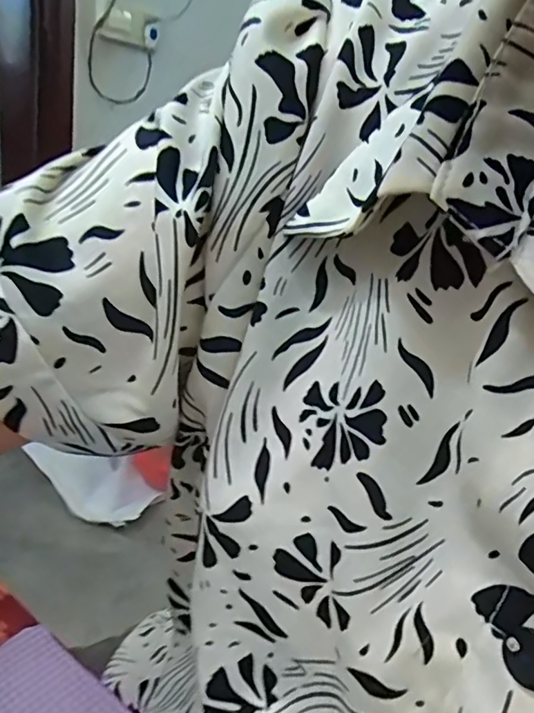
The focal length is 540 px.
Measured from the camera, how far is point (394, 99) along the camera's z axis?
0.168m

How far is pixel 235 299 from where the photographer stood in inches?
6.92

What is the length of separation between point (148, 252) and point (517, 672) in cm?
14.7

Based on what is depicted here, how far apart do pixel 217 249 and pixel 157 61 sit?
144.2 centimetres

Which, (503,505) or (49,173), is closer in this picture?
(503,505)

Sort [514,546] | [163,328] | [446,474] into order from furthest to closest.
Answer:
[163,328] → [446,474] → [514,546]

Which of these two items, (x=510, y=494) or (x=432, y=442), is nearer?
(x=510, y=494)

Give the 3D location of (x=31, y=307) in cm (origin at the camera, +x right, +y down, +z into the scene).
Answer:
(-6.9, -1.4, 16.0)

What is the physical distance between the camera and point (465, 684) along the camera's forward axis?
0.420 feet

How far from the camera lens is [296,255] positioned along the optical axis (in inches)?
6.85

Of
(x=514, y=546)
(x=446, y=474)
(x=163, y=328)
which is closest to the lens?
(x=514, y=546)

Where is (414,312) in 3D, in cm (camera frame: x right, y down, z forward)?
(4.0, -1.2, 14.5)

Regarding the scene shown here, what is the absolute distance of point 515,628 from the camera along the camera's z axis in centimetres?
12.3

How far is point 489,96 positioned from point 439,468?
9.2 centimetres

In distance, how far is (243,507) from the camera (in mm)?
174

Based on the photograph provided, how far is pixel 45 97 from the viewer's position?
131.9 cm

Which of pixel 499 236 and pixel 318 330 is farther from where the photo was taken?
pixel 318 330

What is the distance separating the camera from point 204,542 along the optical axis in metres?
0.188

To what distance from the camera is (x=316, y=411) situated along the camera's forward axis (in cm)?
16.4

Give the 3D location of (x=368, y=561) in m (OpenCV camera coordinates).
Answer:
(0.027, 0.054, 0.144)

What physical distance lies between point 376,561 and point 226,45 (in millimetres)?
1596

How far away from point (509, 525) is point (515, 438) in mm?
19

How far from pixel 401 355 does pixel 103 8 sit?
1.459m
